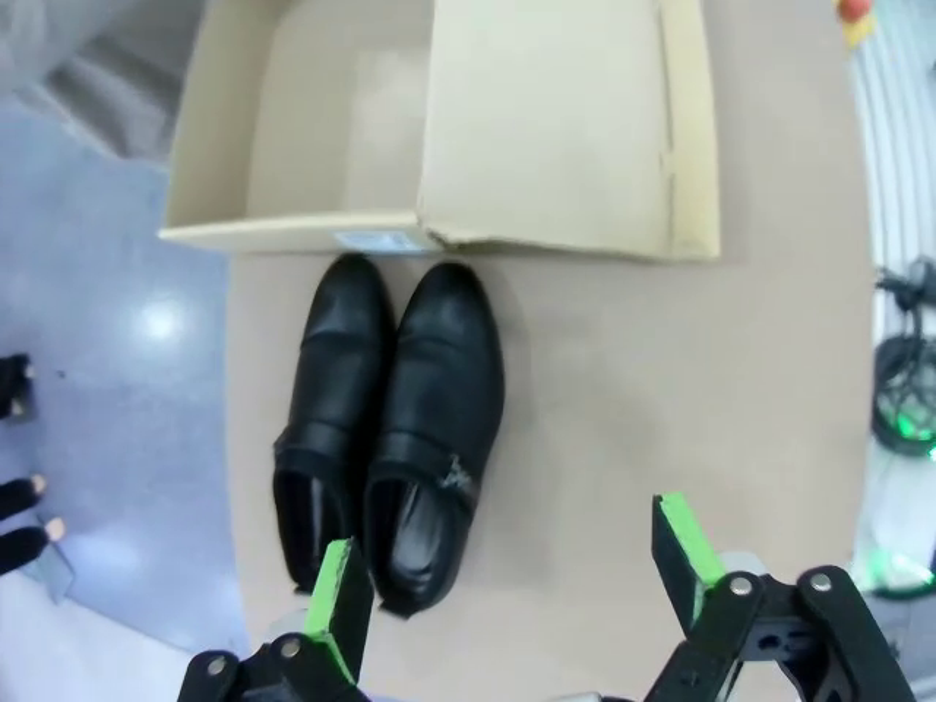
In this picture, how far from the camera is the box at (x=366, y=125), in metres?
0.433 metres
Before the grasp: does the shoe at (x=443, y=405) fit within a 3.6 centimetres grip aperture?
no
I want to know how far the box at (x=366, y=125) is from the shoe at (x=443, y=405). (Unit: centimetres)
26.5 centimetres
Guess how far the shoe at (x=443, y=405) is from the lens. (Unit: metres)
0.384 metres
